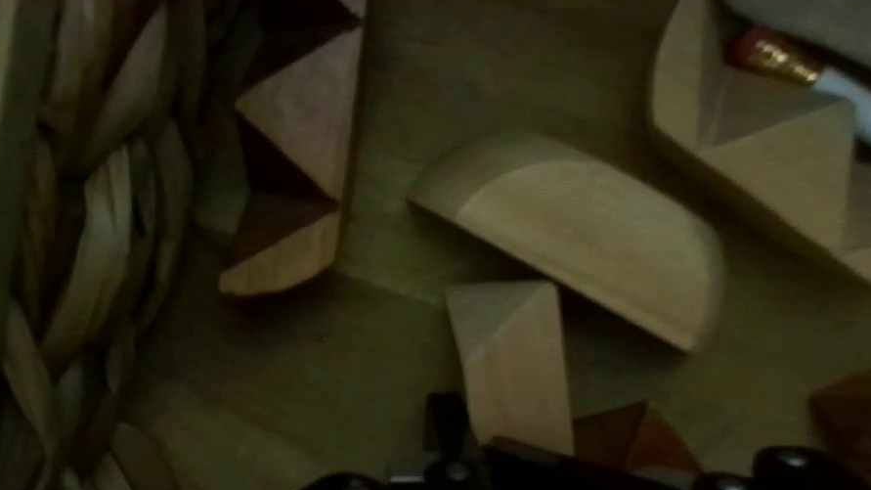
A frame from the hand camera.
1. Sanity check: how long is the pale half-round block at (574, 238) really?
A) 6 cm
B) 10 cm
C) 4 cm
D) 15 cm
A)
2. Could you tell me whether the pale half-round block at (574, 238) would fit into a gap 6 cm wide?
A) No
B) Yes
B)
3. Kindly provide the distance between the pale narrow block at (513, 374) and the pale half-round block at (574, 238). Report lengths in centimeters. No need to be exact.
3 cm.
